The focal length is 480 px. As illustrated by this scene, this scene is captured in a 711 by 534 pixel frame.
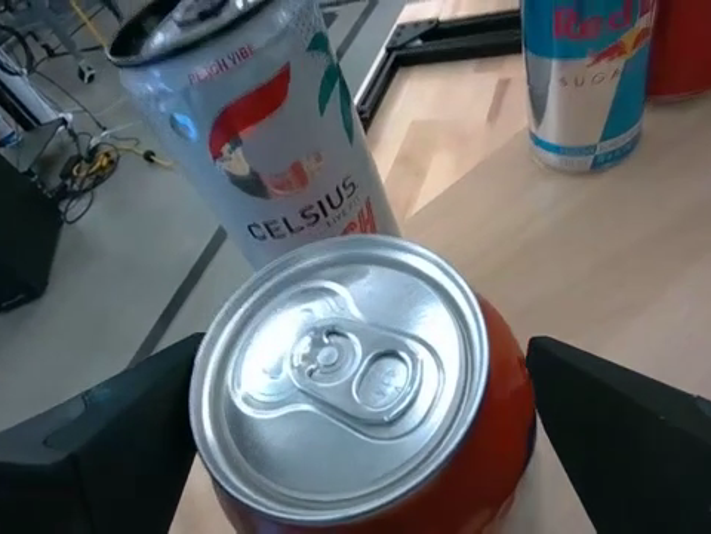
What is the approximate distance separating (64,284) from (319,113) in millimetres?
2321

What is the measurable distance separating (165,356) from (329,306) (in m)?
0.033

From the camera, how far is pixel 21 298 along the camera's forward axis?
2019 mm

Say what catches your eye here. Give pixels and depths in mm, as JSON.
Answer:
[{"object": "orange can", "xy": [360, 393], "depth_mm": 79}]

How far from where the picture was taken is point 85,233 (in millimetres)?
2258

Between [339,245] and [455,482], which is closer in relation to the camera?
[455,482]

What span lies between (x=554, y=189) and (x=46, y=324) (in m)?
2.197

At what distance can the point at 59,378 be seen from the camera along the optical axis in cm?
171.3

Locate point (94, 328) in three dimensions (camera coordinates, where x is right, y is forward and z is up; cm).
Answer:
(-102.7, 181.9, -24.1)

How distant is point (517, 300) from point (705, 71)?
151 millimetres

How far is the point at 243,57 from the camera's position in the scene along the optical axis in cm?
10.8

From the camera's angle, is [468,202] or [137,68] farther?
[468,202]

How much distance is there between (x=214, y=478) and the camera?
0.247ft

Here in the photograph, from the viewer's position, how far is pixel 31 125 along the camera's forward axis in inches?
113.38

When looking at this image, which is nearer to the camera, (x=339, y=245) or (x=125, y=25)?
(x=339, y=245)

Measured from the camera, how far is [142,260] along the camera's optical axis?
1990 mm

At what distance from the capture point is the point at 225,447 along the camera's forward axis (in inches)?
3.09

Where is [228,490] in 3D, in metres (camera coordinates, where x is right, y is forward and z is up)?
(-0.020, 0.073, -0.035)
